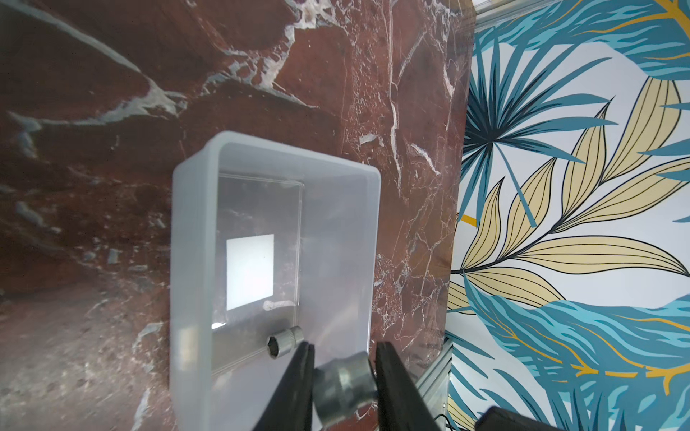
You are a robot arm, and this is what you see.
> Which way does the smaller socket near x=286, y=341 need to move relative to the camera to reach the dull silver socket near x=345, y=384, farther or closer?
closer
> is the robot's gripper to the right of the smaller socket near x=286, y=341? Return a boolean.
True
